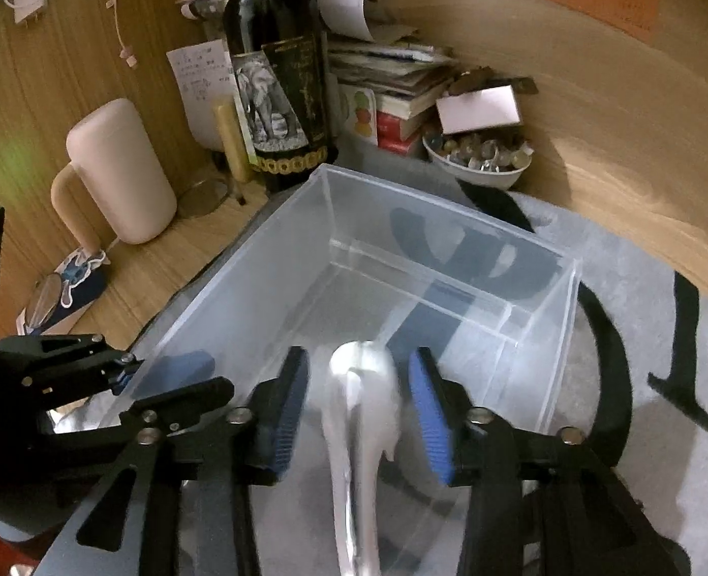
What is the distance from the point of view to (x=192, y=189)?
1.115 feet

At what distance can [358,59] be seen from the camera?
207 mm

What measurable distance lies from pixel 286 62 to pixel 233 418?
21.4 centimetres

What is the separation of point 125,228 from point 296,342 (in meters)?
0.233

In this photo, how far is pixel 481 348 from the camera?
0.619ft

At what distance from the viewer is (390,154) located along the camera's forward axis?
26.8cm

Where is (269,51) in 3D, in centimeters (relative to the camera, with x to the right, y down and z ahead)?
(-5.8, -16.0, 16.3)

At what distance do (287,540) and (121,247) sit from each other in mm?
340

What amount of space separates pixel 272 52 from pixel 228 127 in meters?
0.137

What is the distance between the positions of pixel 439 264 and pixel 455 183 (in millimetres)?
98

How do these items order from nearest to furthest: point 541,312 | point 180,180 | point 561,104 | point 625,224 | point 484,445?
1. point 484,445
2. point 541,312
3. point 561,104
4. point 625,224
5. point 180,180

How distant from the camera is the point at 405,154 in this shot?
0.266 metres

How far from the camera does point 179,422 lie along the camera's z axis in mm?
117

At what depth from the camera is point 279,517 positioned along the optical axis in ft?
0.451

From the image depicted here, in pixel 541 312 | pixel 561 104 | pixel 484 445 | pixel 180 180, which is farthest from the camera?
pixel 180 180

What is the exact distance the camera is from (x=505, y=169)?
241mm

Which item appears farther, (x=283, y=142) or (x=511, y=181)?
(x=511, y=181)

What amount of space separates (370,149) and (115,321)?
292mm

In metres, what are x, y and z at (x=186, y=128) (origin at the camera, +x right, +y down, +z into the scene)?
(-0.210, -0.197, 0.316)

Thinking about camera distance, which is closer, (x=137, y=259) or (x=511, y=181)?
(x=511, y=181)

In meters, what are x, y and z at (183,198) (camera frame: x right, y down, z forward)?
(-0.208, -0.108, 0.331)

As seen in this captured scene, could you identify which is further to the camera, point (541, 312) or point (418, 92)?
point (418, 92)

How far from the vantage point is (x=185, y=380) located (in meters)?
0.140
